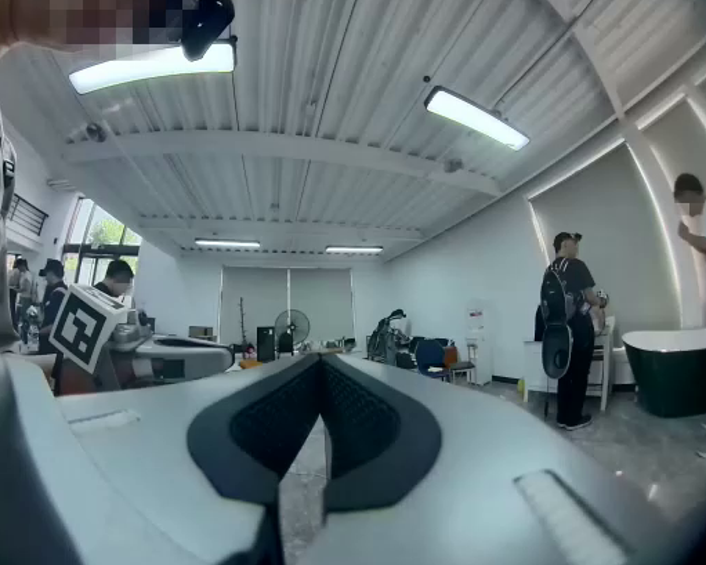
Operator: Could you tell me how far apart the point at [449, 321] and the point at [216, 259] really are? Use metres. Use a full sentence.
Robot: The actual distance between the point at [449, 321] and the point at [216, 259] is close to 5.33 m.
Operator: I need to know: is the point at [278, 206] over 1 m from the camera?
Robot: Yes.
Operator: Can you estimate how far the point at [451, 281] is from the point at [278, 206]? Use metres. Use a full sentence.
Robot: The point at [278, 206] and the point at [451, 281] are 3.27 m apart.
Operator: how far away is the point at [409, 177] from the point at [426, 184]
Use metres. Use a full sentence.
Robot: The vector from the point at [426, 184] to the point at [409, 177] has a length of 0.32 m.
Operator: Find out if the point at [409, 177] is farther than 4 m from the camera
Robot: No.
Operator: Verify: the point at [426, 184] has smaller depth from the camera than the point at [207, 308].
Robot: Yes.
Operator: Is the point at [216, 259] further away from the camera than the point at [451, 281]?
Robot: Yes.
